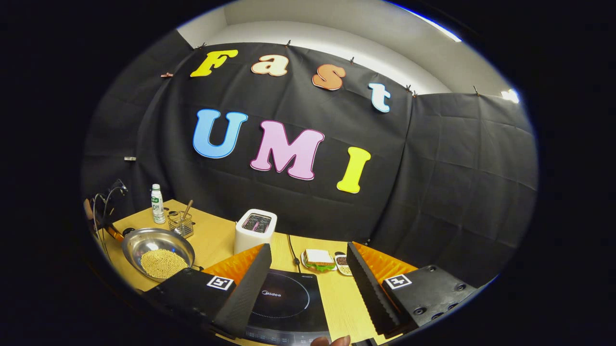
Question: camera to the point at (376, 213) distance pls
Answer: approximately 102.2 centimetres

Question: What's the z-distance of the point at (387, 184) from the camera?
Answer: approximately 101.4 centimetres

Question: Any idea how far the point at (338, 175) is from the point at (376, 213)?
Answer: approximately 44.1 centimetres

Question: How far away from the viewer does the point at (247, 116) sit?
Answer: approximately 80.2 centimetres

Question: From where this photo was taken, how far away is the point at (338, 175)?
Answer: approximately 93.7 centimetres

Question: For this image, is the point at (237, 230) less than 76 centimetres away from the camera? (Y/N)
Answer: Y

